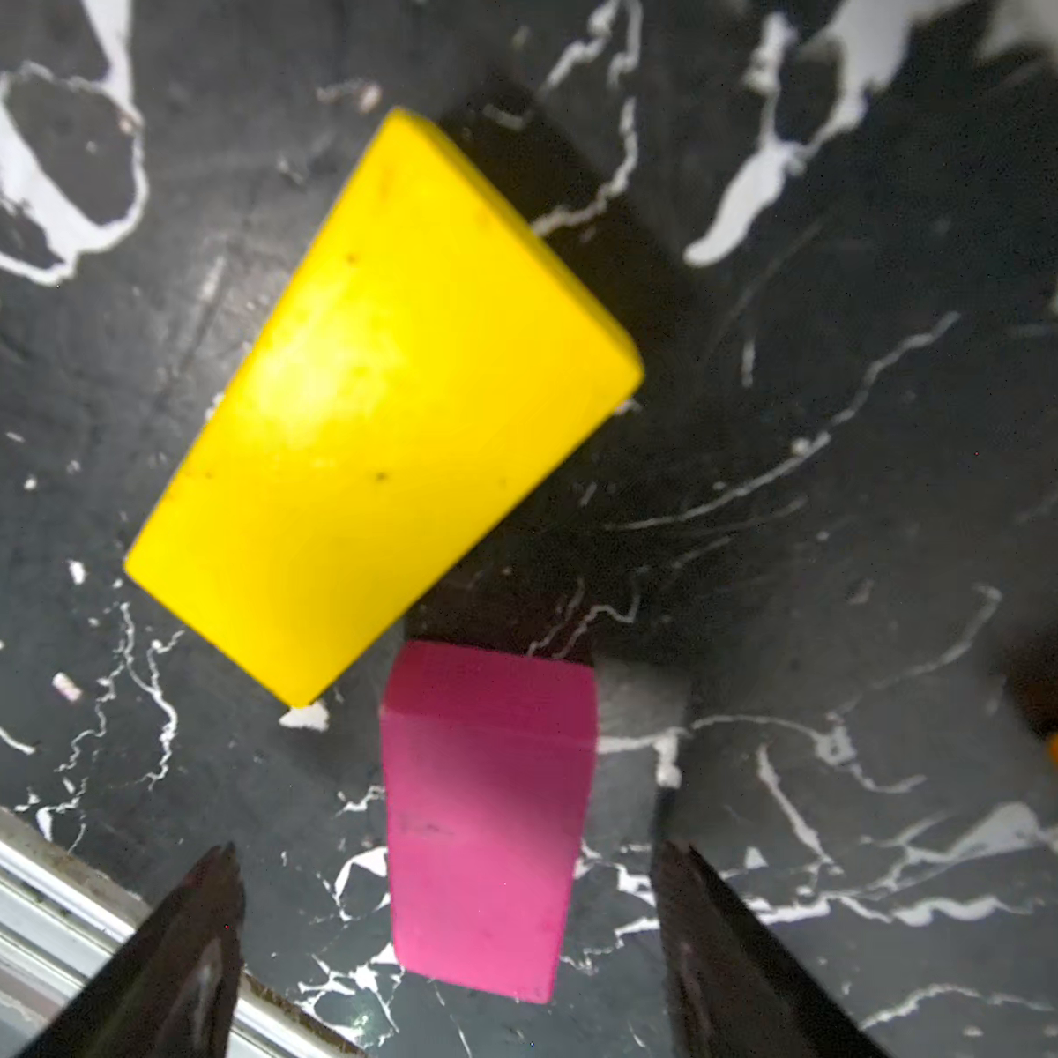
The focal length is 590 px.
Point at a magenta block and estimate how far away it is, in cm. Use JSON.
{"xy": [487, 721], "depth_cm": 7.7}
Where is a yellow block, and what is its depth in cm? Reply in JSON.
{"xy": [434, 368], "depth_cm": 5.6}
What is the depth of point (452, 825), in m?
0.086
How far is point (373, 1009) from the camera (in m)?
0.149
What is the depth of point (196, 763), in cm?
11.7
